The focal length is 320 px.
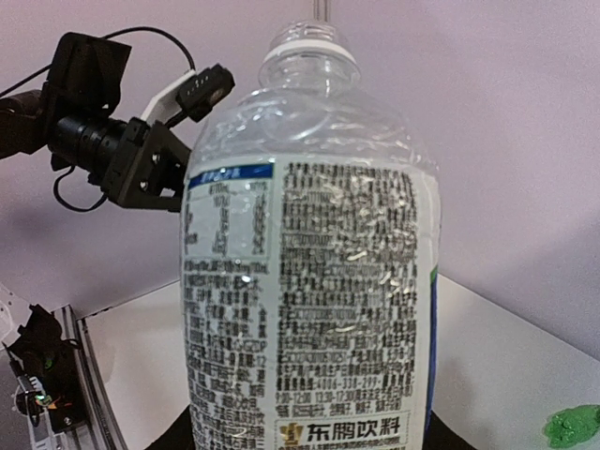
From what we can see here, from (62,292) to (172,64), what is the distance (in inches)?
20.83

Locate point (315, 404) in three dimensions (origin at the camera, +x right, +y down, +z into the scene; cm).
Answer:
(0.2, 3.0, 4.8)

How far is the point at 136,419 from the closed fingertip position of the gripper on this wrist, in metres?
0.44

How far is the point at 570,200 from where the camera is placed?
1.392 ft

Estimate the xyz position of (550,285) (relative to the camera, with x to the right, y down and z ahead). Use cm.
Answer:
(48.9, 12.1, 48.8)

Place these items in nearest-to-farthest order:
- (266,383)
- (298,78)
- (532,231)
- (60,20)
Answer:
(266,383)
(298,78)
(60,20)
(532,231)

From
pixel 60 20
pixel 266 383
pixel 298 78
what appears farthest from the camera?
pixel 60 20

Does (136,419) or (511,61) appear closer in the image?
(136,419)

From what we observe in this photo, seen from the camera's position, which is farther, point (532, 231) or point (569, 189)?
point (532, 231)

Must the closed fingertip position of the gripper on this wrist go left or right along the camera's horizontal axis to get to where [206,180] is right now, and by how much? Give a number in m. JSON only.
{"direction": "left", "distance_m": 0.019}

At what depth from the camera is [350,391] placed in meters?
0.05

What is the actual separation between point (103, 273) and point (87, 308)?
0.332 feet

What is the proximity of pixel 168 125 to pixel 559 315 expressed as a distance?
0.73 metres

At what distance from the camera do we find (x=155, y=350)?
19.53 inches

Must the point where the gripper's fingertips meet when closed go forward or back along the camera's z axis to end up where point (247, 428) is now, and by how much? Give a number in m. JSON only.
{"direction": "back", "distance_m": 0.046}

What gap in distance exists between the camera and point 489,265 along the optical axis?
1.945 feet

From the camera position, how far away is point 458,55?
50.7 centimetres

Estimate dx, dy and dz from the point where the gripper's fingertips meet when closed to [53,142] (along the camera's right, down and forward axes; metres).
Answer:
(-0.236, -0.129, 0.140)

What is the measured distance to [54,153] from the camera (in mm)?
244

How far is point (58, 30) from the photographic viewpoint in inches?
14.60

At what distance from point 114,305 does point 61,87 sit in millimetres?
506

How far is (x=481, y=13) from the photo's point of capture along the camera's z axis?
43.6cm

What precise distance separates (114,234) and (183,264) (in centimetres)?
65.0

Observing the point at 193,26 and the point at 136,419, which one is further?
the point at 193,26

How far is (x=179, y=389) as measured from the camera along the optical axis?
43.0cm

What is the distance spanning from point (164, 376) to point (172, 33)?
623 mm

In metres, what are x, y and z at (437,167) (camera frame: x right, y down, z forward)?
(0.289, -0.120, 0.632)
